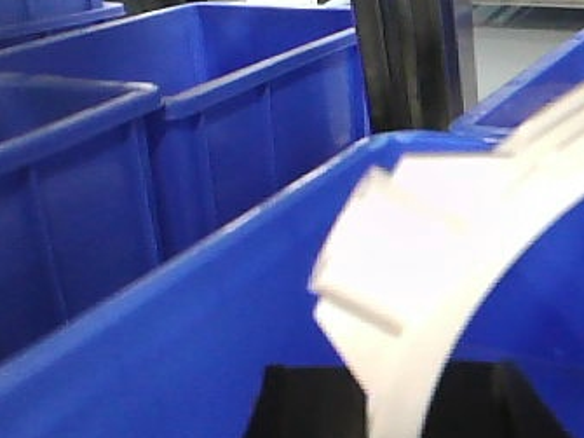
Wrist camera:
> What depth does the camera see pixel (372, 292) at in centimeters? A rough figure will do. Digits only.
10
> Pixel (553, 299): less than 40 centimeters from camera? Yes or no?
No
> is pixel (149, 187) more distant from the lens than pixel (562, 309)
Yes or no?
Yes
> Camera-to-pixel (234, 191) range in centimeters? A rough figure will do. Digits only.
80
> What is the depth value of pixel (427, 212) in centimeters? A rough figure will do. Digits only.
11
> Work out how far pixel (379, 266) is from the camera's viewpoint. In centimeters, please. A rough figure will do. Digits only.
11
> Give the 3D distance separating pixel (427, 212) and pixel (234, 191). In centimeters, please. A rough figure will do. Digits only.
70
